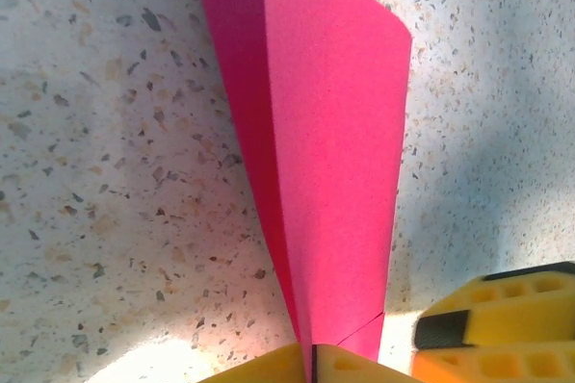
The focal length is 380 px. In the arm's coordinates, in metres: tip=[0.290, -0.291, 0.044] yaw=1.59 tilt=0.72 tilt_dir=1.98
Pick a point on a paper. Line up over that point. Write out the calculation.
Paper: at (326, 167)
Spot straight below the gripper: (246, 314)
Offset right in the picture ≈ 0.029 m
Offset up in the picture ≈ 0.044 m
Picture right, in the arm's axes = (cos(yaw), sin(yaw)) = (cos(1.59), sin(1.59)) = (-0.019, 1.000)
Picture up, in the arm's axes = (-sin(yaw), cos(yaw)) = (-1.000, -0.019)
Move = offset right · picture right + offset up · picture up = 0.029 · (-0.019, 1.000) + 0.044 · (-1.000, -0.019) = (-0.045, 0.028) m
New position = tip + move = (0.290, -0.291) + (-0.045, 0.028) = (0.245, -0.263) m
Length of the move = √((-0.045)² + 0.028²) = 0.053 m
Lined up to begin with (within 0.02 m)? 0.053 ≥ 0.02, so no
